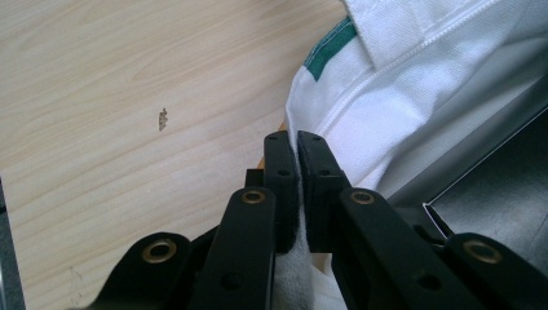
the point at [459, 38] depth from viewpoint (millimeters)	115
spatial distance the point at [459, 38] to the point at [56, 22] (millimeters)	272
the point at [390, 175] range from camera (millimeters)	164
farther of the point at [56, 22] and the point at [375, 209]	point at [56, 22]
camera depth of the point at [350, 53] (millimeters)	108
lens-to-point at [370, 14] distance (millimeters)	103
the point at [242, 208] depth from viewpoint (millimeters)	72
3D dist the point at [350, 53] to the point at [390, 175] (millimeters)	85
